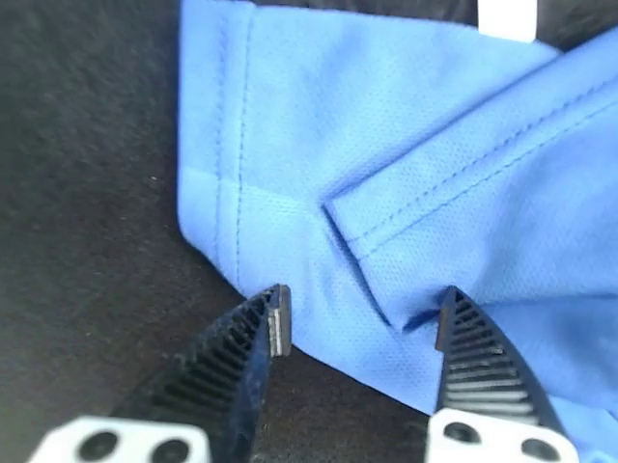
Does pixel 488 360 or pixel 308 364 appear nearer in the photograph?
pixel 488 360

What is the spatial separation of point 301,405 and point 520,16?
148 millimetres

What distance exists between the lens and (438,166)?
12.2cm

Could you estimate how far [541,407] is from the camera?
0.265ft

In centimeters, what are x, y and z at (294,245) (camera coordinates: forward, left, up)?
(13.3, 0.3, -0.6)

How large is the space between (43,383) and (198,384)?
4.58 inches

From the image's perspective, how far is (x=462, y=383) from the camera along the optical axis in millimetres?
88

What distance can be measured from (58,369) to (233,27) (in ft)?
0.461

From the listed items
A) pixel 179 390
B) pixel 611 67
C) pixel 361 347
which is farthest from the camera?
pixel 361 347

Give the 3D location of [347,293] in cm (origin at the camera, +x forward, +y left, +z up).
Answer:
(13.7, -1.3, -2.1)

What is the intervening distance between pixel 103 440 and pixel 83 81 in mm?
100

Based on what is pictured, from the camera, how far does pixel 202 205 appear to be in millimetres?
129

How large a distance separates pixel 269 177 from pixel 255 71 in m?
0.029

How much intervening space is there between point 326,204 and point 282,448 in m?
0.110

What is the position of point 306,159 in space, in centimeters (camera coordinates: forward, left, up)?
(12.5, -0.1, 1.9)

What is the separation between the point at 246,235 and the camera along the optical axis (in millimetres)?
131

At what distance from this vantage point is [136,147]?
134 mm

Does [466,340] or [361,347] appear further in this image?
[361,347]

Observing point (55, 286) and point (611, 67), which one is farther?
point (55, 286)

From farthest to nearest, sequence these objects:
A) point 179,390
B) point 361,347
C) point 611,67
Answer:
point 361,347 > point 611,67 > point 179,390

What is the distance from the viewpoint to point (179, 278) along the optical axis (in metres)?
0.151

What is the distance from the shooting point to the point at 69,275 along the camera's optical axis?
15.2 cm

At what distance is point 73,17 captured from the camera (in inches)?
4.79
